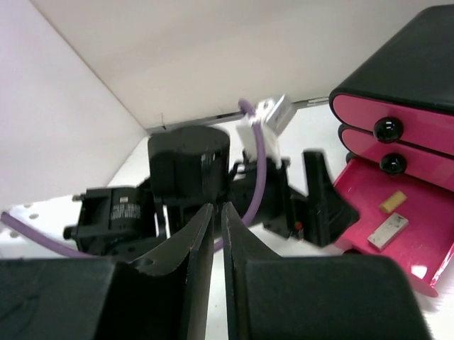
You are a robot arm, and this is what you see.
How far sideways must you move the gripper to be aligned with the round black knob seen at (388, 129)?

18.3 cm to the right

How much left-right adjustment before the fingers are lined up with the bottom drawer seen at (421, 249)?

24.3 cm to the right

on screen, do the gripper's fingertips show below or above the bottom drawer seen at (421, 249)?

above

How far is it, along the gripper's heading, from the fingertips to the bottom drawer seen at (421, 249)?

approx. 6.3 cm

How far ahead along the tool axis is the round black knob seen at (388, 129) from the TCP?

approx. 15.2 cm

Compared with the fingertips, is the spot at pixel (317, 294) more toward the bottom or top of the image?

bottom

